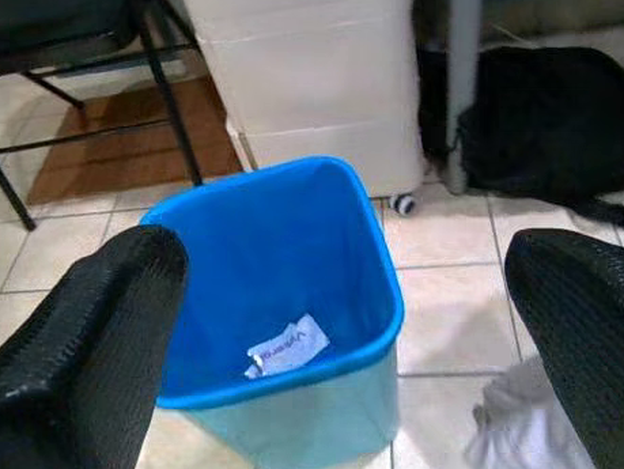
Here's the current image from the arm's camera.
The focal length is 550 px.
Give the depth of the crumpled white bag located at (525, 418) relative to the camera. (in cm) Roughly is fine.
It's 38 cm away.
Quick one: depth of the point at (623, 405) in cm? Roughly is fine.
7 cm.
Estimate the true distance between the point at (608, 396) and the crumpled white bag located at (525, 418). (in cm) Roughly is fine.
I'd say 34 cm.
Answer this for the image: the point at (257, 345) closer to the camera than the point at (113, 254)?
nope
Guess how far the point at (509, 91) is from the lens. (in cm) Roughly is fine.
About 92 cm from the camera.
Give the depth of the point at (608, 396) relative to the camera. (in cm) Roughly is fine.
About 7 cm from the camera.
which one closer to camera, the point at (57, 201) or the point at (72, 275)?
The closer one is the point at (72, 275).
